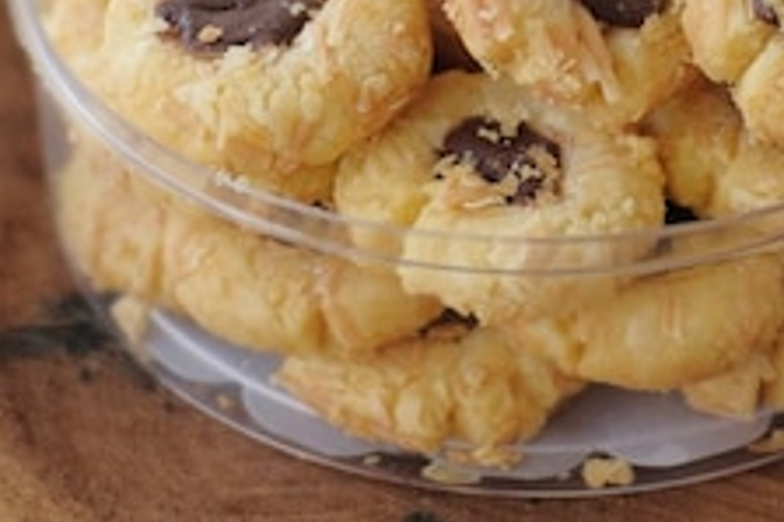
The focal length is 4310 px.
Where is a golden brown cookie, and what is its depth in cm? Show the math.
Location: (225, 268)
Edges: (61, 208), (411, 334)
Apparent size = sqrt((411 - 61)**2 + (334 - 208)**2) = 372 px
True size ~ 4.8 cm
Distance from the camera = focal length * true size / apparent size = 4310 * 4.8 / 372 = 55.6 cm
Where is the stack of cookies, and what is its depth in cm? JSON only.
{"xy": [512, 5], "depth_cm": 53.5}
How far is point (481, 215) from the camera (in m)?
0.54
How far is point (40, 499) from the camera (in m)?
0.55
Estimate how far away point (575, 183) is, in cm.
54.0
